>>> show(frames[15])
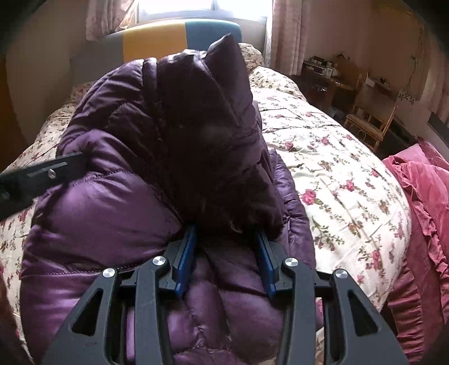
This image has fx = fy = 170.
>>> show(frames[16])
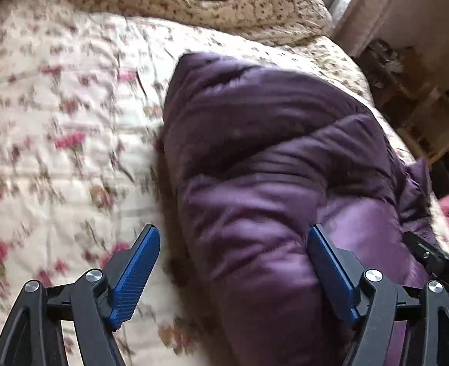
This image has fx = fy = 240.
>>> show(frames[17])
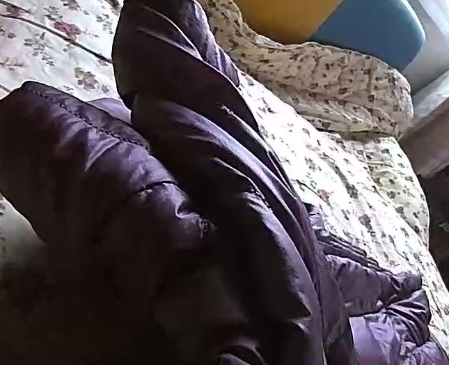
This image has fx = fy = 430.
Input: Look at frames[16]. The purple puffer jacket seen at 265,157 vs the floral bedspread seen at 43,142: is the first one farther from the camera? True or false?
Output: false
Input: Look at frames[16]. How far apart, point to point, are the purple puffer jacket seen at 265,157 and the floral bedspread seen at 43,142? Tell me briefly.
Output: About 0.187 m.
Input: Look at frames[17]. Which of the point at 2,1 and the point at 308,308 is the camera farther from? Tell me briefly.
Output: The point at 2,1, by depth.
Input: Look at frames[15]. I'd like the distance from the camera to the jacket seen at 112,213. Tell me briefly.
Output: 0.078 m or so.
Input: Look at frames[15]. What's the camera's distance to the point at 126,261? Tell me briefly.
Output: About 0.077 m from the camera.
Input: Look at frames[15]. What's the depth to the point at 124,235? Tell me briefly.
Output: Roughly 0.079 m from the viewpoint.
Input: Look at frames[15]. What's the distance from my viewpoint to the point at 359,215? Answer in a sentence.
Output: The point at 359,215 sits about 0.172 m away.
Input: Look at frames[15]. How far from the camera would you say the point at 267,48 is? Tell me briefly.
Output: 0.987 m.
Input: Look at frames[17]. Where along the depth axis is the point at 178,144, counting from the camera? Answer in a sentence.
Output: It's about 0.120 m away.
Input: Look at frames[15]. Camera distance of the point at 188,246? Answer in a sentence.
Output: It's roughly 0.089 m from the lens.
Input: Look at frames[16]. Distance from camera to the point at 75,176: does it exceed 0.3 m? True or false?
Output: false
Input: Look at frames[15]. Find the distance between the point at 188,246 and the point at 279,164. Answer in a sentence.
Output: I get 0.125 m.
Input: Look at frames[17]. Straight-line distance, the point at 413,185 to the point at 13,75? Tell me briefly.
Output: approx 1.137 m
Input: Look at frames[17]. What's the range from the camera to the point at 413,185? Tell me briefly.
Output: Roughly 1.177 m from the viewpoint.
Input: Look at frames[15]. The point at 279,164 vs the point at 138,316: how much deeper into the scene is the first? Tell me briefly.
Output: About 0.129 m.
